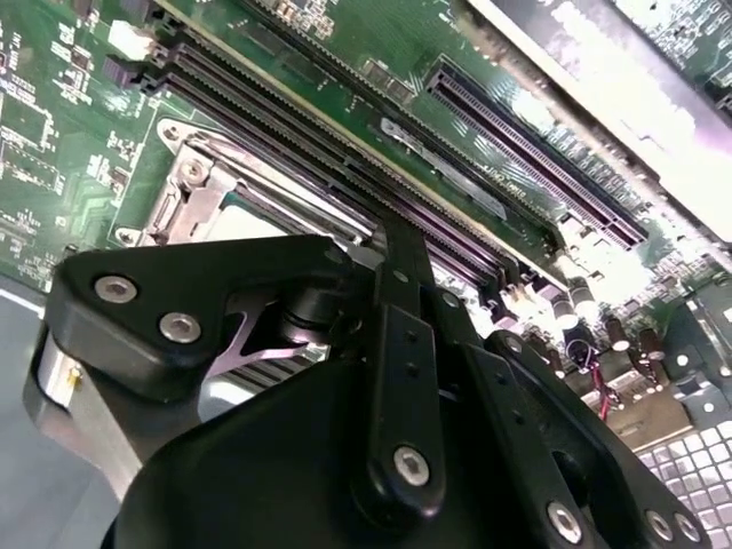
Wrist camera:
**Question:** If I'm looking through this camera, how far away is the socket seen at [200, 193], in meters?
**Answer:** 0.160 m

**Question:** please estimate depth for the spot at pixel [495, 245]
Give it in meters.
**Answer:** 0.168 m

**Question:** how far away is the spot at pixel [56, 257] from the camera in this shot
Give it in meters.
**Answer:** 0.198 m

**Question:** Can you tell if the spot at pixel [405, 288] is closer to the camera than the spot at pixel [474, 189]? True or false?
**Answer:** true

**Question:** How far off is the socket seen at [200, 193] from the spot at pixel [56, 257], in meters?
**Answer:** 0.090 m

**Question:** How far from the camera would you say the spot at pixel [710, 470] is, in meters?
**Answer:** 0.157 m

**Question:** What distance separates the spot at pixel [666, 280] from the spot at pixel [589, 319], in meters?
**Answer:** 0.032 m

